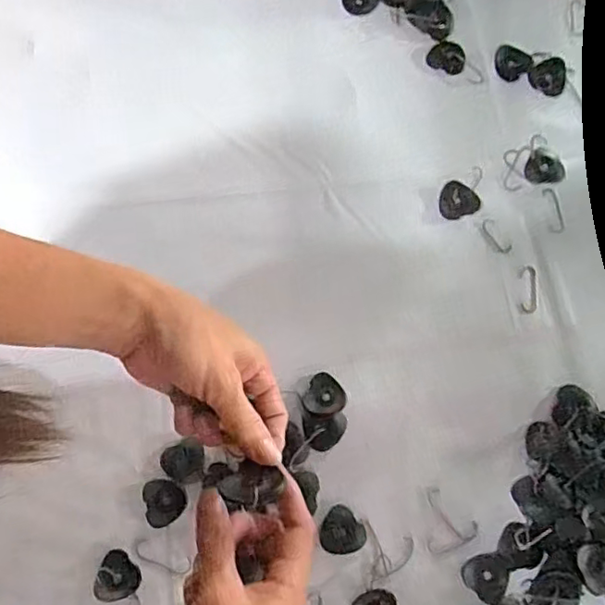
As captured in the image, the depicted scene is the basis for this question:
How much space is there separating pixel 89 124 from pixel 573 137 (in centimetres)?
45.5

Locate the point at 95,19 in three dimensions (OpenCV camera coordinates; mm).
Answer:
(-202, -276, 580)

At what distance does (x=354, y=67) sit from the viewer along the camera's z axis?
57.3 centimetres

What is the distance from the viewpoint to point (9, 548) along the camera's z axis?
464 mm

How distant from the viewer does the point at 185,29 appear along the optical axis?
1.906 feet

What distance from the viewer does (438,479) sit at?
481 millimetres

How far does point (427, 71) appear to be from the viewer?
57.3 centimetres

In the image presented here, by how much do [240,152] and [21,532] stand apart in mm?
370

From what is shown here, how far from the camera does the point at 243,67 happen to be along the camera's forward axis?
0.58 metres

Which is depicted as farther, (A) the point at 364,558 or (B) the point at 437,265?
(B) the point at 437,265

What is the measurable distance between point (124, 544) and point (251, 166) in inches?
13.37

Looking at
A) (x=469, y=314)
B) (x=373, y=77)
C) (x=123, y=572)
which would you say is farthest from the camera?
(x=373, y=77)

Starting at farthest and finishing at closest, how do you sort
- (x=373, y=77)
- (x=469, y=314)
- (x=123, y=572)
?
(x=373, y=77)
(x=469, y=314)
(x=123, y=572)

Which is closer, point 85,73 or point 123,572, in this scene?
point 123,572

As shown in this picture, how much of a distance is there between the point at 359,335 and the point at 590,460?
209mm

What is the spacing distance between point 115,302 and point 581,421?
38.3 cm

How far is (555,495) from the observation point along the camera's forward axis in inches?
18.41

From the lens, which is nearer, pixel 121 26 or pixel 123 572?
pixel 123 572

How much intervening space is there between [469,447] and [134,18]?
0.51 metres

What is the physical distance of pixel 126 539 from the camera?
0.47 meters

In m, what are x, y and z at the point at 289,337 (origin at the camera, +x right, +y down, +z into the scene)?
(-0.011, 0.030, 0.508)

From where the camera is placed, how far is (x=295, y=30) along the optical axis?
58.1cm

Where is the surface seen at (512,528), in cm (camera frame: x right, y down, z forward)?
(16.5, 17.8, 46.8)
